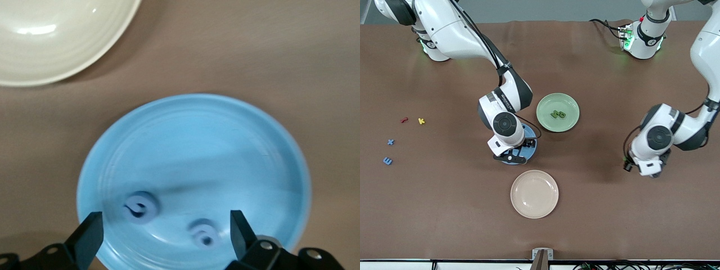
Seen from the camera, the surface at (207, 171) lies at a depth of 20.1 cm.
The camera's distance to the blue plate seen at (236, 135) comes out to 19.1 cm.
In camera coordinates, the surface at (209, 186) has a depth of 20.5 cm.
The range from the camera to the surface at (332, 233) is 23.1 cm.
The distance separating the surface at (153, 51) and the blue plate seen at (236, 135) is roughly 10.0 cm.
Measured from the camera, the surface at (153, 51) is 17.9 cm away.
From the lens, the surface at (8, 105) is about 18.7 cm away.
